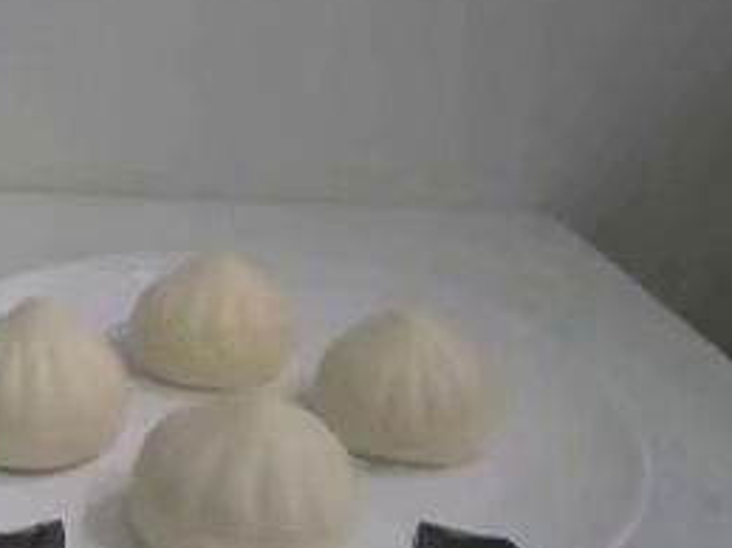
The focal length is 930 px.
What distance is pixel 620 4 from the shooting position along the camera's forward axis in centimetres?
72.9

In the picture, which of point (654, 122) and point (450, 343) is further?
point (654, 122)

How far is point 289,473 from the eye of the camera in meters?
0.28

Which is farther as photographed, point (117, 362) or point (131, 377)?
point (131, 377)

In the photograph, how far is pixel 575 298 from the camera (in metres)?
0.61

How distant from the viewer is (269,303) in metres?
0.42

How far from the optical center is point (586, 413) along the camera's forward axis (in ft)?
1.30

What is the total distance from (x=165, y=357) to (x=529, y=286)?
29.0cm

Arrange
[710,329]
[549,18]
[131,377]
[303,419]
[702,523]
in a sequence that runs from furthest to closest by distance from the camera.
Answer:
[710,329], [549,18], [131,377], [702,523], [303,419]

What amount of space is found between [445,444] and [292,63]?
41.6 cm

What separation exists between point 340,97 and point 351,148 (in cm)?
4.1

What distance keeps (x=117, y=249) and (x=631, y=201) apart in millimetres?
418

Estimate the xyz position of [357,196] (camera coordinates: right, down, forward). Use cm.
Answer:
(-1.0, -6.1, 75.1)

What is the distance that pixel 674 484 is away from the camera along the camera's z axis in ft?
1.34

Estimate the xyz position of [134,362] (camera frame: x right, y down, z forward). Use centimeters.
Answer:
(-11.1, 4.3, 43.3)

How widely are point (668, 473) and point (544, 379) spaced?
6.4 cm

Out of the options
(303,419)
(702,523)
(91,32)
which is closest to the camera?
(303,419)

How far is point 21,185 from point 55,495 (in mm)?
436

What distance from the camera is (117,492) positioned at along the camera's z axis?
0.33m

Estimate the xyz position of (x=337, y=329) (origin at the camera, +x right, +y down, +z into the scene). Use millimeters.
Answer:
(-17, 30, 502)

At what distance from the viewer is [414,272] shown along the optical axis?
2.040 ft

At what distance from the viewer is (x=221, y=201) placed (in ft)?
2.38

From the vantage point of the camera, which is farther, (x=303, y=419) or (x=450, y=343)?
(x=450, y=343)
